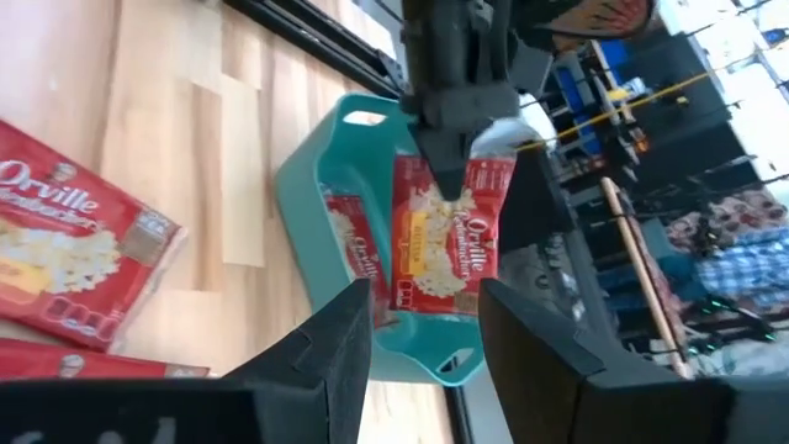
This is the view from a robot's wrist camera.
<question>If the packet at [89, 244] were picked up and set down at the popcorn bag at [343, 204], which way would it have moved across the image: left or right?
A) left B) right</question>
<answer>B</answer>
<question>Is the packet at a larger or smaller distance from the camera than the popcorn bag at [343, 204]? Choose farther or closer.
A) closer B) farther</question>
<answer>A</answer>
